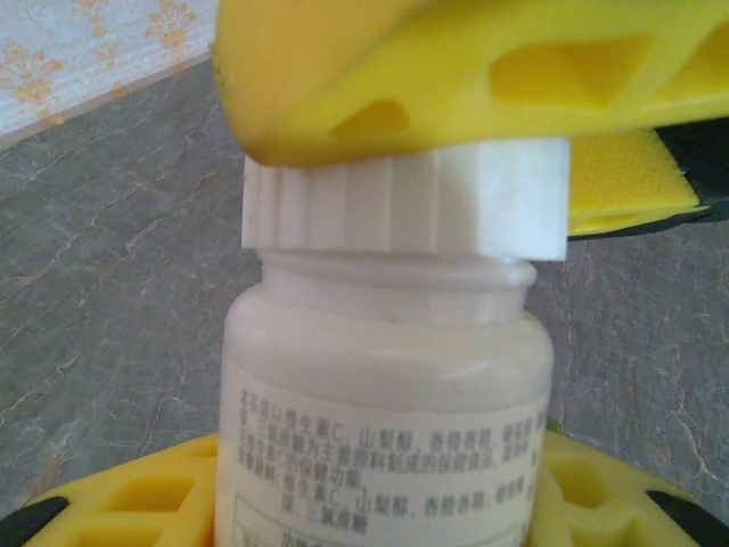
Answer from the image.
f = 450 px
**Question:** Who's closer to the camera, the spot at (496, 328) or the spot at (648, 180)?
1) the spot at (496, 328)
2) the spot at (648, 180)
**Answer:** 1)

**Question:** How much distance separates the camera from the labelled bottle at (387, 377)?
1) 4.8 cm
2) 3.0 cm
**Answer:** 1)

**Question:** Distance of the spot at (39, 99) from the lens?
1) 143.9 cm
2) 74.2 cm
3) 19.7 cm
4) 38.3 cm
**Answer:** 4)

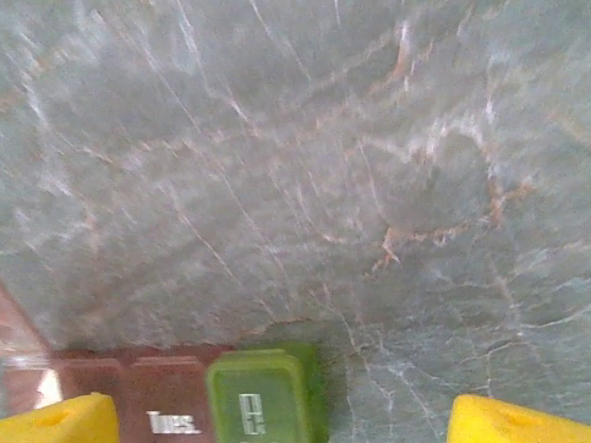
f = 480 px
**Question:** Who's closer to the camera, the grey marbled table at (313, 132) or the spot at (124, 158)?
1) the spot at (124, 158)
2) the grey marbled table at (313, 132)
**Answer:** 2)

**Question:** How much distance separates the camera from the containers at (215, 420)?
1) 13.4 cm
2) 30.7 cm
3) 8.8 cm
4) 20.3 cm
**Answer:** 1)

**Question:** Distance of the spot at (525, 45) from the lens?
1) 12.7 cm
2) 6.1 cm
**Answer:** 1)

